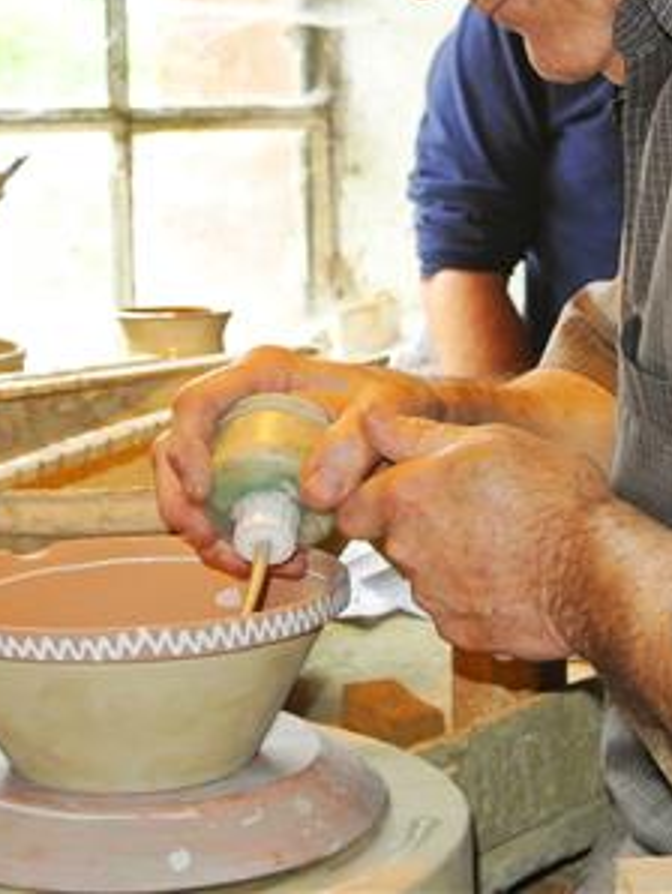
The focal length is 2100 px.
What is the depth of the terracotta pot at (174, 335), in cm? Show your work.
Edges: (117, 322), (229, 322)
True span ≈ 19.2 cm
Span in the image = 229 - 117 = 112 px
Distance = focal length * true span / span in the image = 2100 * 19.2 / 112 = 360.0 cm
